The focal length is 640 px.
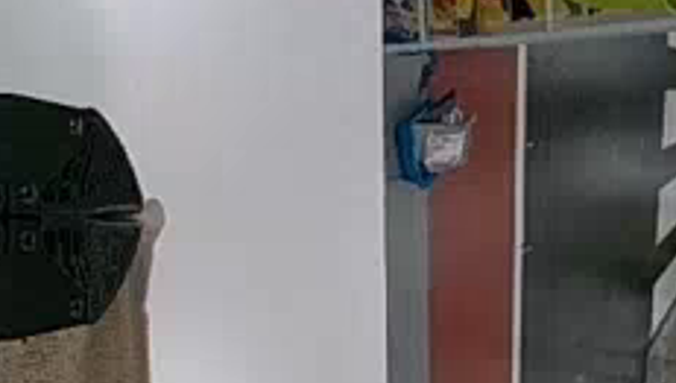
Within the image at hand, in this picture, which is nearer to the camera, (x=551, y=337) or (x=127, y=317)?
(x=127, y=317)

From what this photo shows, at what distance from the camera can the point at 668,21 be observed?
1.09m

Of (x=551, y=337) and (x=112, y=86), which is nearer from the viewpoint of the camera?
(x=112, y=86)

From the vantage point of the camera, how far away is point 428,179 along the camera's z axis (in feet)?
6.75

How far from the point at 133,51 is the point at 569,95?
3.51m

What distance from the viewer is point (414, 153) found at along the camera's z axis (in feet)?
6.55

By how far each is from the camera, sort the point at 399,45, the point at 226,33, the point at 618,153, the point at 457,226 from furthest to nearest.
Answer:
the point at 618,153, the point at 457,226, the point at 399,45, the point at 226,33

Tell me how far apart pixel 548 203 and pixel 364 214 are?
3.09 metres

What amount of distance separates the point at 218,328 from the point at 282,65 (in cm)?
16.2

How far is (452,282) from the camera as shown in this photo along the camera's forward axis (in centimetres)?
247.8

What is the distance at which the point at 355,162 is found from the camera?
0.45 meters

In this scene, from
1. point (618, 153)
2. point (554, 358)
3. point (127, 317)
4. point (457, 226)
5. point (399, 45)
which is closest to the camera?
point (127, 317)

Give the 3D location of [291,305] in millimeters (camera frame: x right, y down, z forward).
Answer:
(-30, 74, 410)

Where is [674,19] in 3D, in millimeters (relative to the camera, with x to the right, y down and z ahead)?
(582, -299, 1089)

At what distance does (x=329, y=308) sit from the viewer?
0.44 m

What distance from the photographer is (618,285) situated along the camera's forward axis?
15.796 ft

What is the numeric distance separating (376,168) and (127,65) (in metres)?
0.21

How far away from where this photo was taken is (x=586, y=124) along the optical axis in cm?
381.7

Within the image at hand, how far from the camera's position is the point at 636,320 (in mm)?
5454

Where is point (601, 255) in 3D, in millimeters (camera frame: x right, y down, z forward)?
(1822, 446, 4322)

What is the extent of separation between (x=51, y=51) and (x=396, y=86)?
1.81 metres

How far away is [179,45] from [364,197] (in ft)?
0.61

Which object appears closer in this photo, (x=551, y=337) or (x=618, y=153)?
(x=551, y=337)
